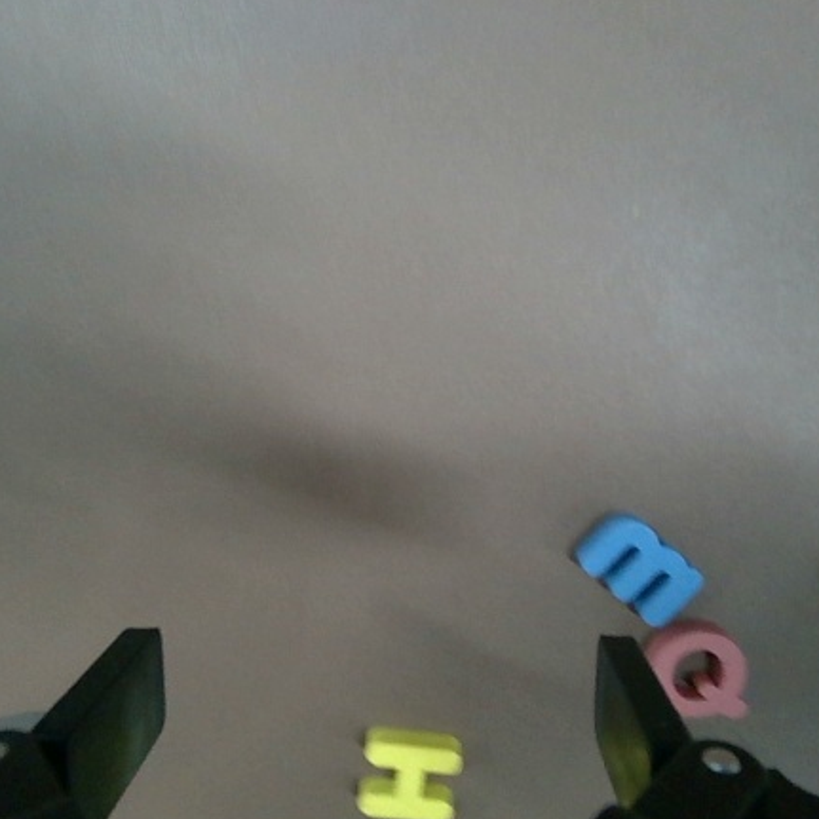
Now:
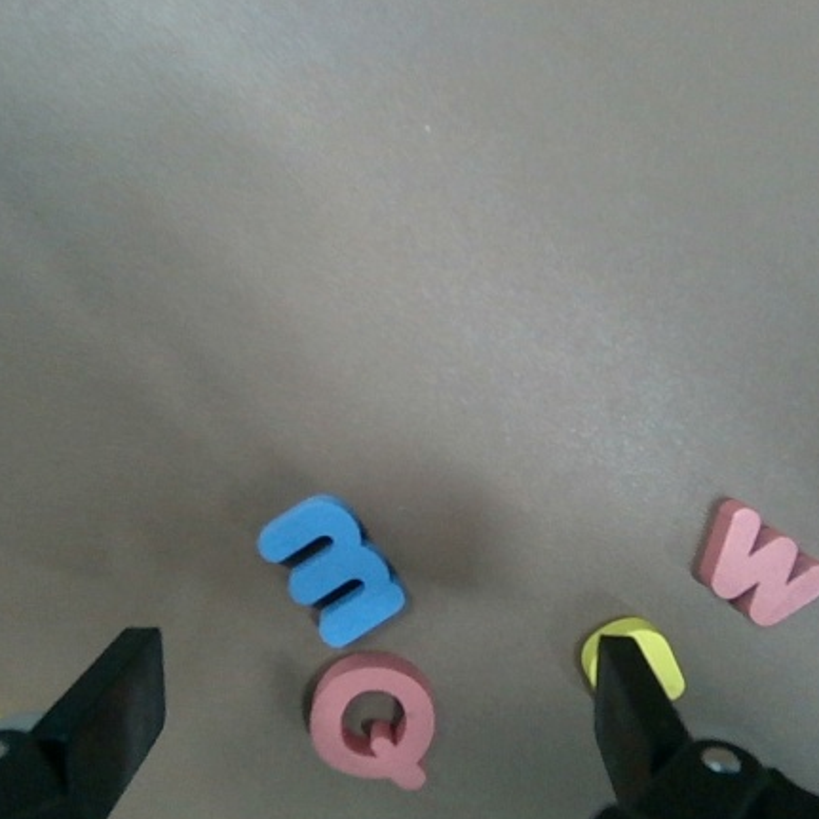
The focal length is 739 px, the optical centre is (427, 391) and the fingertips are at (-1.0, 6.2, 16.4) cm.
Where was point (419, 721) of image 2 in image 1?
[733, 665]
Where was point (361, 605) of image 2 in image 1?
[670, 590]
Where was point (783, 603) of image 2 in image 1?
out of view
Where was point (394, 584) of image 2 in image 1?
[691, 569]
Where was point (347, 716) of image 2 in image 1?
[675, 674]
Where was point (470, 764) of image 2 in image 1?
[777, 689]
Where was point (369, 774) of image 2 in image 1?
[702, 712]
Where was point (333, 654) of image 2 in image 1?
[654, 630]
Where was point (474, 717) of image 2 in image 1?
[774, 653]
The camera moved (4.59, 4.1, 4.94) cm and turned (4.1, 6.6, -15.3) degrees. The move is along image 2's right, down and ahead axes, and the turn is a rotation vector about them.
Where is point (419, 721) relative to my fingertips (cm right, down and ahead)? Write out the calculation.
In image 1: (733, 665)
Lens distortion: small
With the camera's turn undone = (733, 665) rotated by (-4.1, -6.6, 15.3) degrees = (558, 776)
Disparity in x = 558 - 419 = 139 px
Pixels from centre = 558 - 427 = 131 px
Depth = (focal length * move right - pixels from centre * move ahead) / disparity = (739 * 4.59 - 131 * 4.94) / 139 = (3392.01 - 647.14) / 139 = 2744.87 / 139 = 19.7 cm
Right of the camera = (x - centre x) * depth / focal length = (419 - 427) * 19.7 / 739 = -0.2 cm
Down from the camera = (y - centre y) * depth / focal length = (721 - 391) * 19.7 / 739 = 8.8 cm
Offset = (right, down, depth) - fingertips = (-0.2, 8.8, 19.7) - (-1.0, 6.2, 16.4) = (0.8, 2.6, 3.3) cm
Between the fingers? no
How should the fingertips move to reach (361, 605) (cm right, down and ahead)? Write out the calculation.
In image 1: (670, 590)
Lens distortion: small
With the camera's turn undone = (670, 590) rotated by (-4.1, -6.6, 15.3) degrees = (517, 688)
Disparity in x = 517 - 361 = 156 px
Pixels from centre = 517 - 427 = 90 px
Depth = (focal length * move right - pixels from centre * move ahead) / disparity = (739 * 4.59 - 90 * 4.94) / 156 = (3392.01 - 444.6) / 156 = 2947.41 / 156 = 18.9 cm
Right of the camera = (x - centre x) * depth / focal length = (361 - 427) * 18.9 / 739 = -1.7 cm
Down from the camera = (y - centre y) * depth / focal length = (605 - 391) * 18.9 / 739 = 5.5 cm
Offset = (right, down, depth) - fingertips = (-1.7, 5.5, 18.9) - (-1.0, 6.2, 16.4) = (-0.7, -0.7, 2.5) cm
Between the fingers? no
